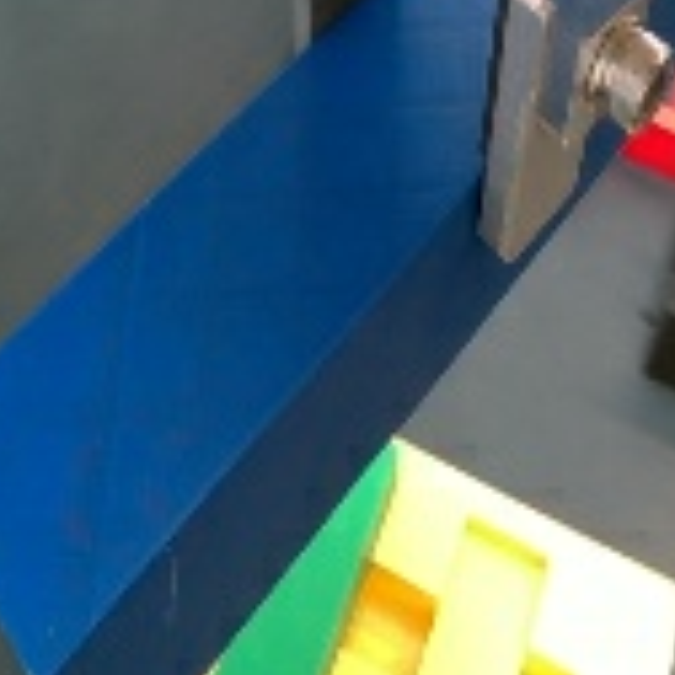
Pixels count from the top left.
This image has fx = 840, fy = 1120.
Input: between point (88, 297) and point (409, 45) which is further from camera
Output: point (409, 45)
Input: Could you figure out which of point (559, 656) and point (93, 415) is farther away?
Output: point (559, 656)
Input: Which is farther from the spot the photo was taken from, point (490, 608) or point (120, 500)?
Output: point (490, 608)
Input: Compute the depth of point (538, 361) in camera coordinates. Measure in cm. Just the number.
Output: 48.2
